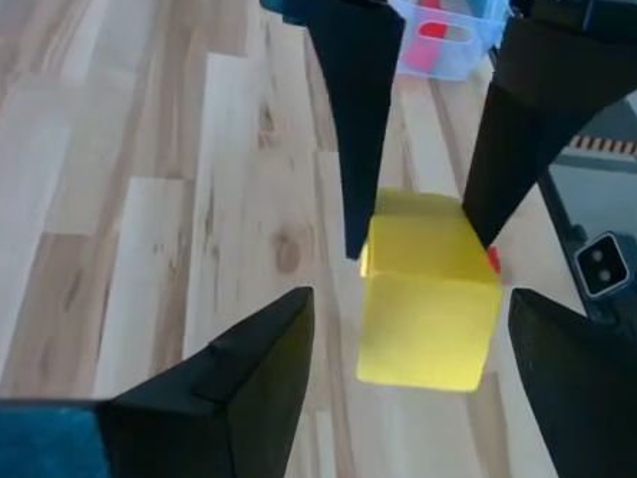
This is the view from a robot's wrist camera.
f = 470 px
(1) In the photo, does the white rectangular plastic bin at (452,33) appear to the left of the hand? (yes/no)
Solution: no
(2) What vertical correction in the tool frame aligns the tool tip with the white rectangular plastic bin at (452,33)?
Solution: 8.2cm up.
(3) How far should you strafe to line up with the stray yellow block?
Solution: 0.3cm to the right.
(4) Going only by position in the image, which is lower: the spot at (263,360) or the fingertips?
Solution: The spot at (263,360).
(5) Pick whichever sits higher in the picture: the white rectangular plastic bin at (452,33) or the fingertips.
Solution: The white rectangular plastic bin at (452,33).
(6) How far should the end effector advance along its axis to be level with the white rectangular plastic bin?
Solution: Approximately 39.4cm.
